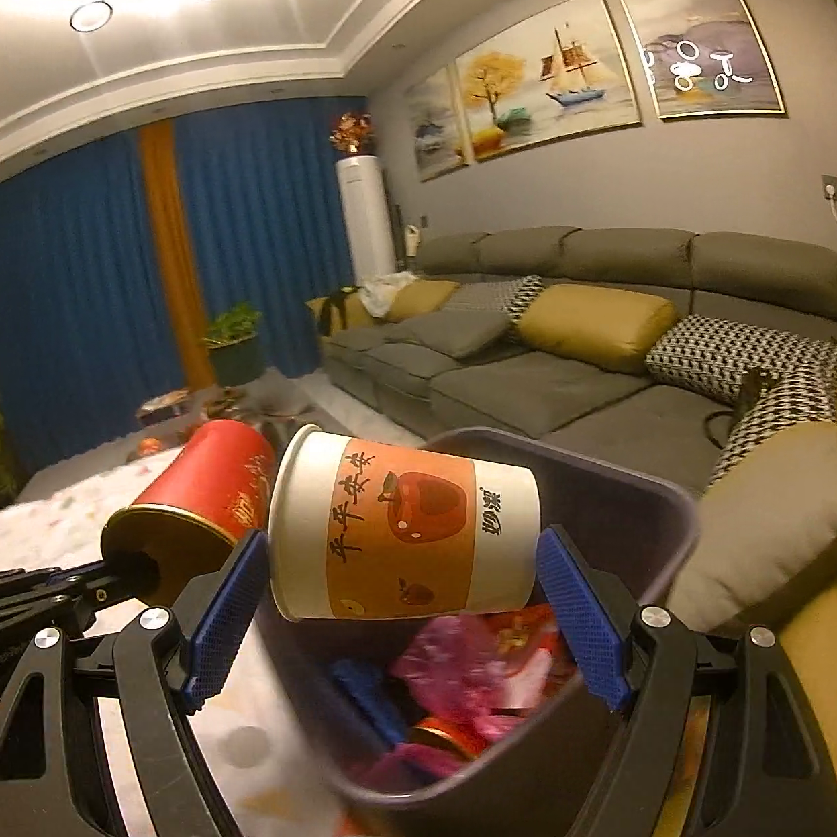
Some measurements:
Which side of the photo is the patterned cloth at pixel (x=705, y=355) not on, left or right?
Left.

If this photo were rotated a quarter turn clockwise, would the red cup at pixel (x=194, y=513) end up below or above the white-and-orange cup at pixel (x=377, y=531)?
Above.

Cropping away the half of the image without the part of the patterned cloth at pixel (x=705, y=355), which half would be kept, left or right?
Right.

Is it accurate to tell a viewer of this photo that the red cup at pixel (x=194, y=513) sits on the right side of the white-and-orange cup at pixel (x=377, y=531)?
No.

